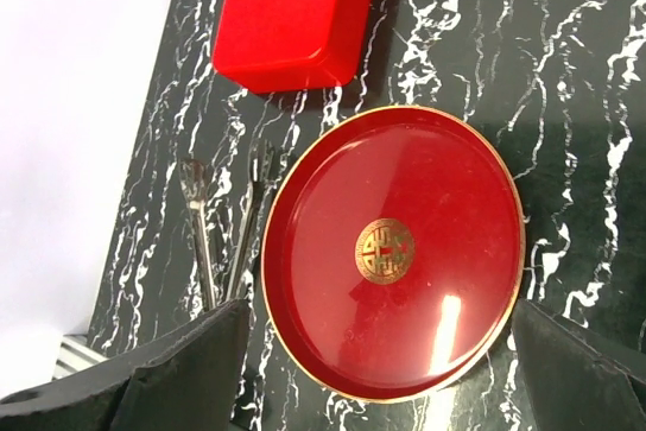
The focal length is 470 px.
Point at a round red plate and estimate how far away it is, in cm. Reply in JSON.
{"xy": [394, 252], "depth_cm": 48.5}
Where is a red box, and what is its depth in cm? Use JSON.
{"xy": [293, 14], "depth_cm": 52.5}
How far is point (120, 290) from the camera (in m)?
0.72
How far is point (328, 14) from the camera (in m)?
0.50
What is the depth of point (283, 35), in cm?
52.9
